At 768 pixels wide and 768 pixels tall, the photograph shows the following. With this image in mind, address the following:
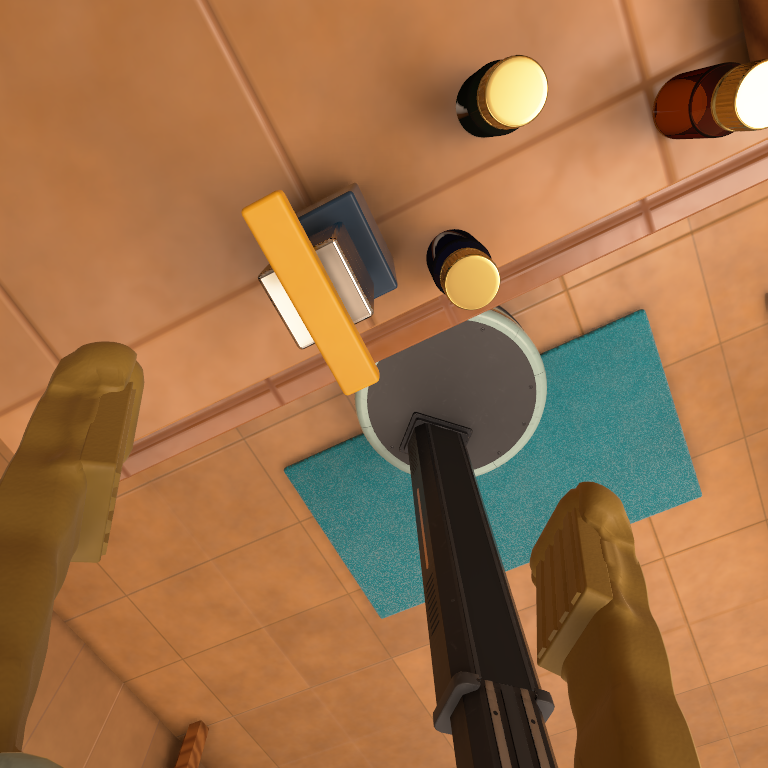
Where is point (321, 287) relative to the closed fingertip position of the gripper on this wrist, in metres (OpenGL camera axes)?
(-0.016, 0.055, -0.067)

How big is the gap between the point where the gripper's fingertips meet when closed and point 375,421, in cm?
108.4

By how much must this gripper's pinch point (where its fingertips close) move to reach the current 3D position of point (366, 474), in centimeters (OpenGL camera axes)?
(-4.0, -22.4, -134.3)

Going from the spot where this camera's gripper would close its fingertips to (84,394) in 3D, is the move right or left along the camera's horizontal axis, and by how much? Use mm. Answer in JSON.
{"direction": "left", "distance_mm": 50}

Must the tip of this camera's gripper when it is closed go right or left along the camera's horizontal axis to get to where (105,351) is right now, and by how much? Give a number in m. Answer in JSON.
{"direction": "left", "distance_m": 0.049}

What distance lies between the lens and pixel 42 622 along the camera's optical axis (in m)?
0.066

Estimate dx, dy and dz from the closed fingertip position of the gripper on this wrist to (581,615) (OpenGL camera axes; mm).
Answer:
(45, -24, 30)

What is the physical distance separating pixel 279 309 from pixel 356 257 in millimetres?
47

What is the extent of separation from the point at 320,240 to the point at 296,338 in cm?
3.9

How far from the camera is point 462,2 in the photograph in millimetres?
292

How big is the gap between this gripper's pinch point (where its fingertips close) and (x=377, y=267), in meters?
0.158

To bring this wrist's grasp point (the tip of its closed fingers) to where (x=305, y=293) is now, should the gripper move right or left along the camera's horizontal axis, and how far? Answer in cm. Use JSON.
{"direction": "left", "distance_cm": 2.2}

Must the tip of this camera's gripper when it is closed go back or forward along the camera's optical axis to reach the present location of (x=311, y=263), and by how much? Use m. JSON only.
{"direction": "forward", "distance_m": 0.064}

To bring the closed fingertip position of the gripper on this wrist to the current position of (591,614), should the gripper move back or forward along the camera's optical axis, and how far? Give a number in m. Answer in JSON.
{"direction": "back", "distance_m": 0.031}

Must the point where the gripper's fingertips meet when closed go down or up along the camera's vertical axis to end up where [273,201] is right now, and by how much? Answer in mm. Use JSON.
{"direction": "up", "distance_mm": 83}

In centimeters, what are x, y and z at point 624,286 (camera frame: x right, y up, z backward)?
(57.4, 23.3, -131.1)

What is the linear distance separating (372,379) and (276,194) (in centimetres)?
7.6

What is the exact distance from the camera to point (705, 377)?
55.40 inches

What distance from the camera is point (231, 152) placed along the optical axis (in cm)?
31.9

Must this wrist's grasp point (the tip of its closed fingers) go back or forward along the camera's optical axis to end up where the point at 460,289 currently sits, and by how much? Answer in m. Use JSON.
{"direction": "forward", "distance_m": 0.142}
